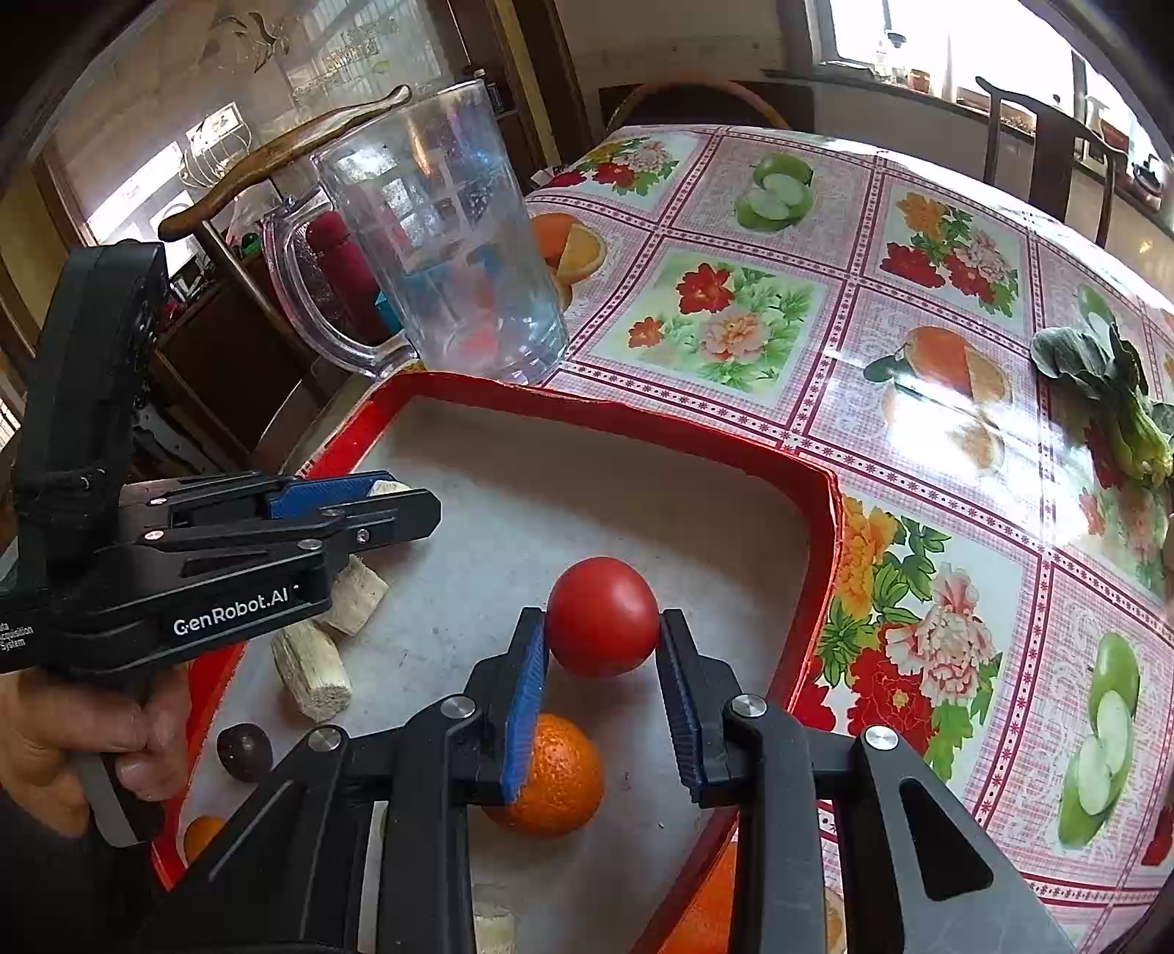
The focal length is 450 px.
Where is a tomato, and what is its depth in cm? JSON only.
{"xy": [601, 607], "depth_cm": 11.0}
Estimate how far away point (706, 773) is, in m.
0.07
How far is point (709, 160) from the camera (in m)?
0.25
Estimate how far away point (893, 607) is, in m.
0.12
